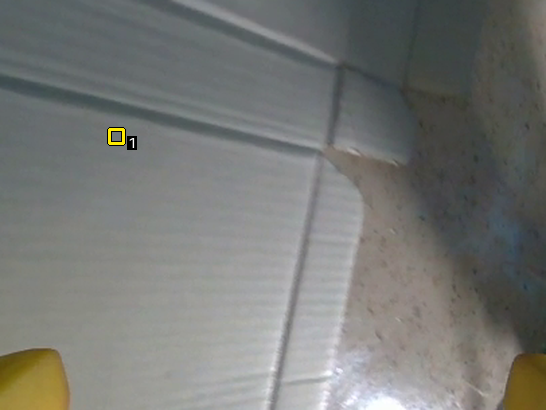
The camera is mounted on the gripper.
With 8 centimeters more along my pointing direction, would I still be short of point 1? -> No.
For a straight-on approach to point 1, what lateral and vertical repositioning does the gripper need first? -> Left by 4.4 centimeters, then up by 2.4 centimeters.
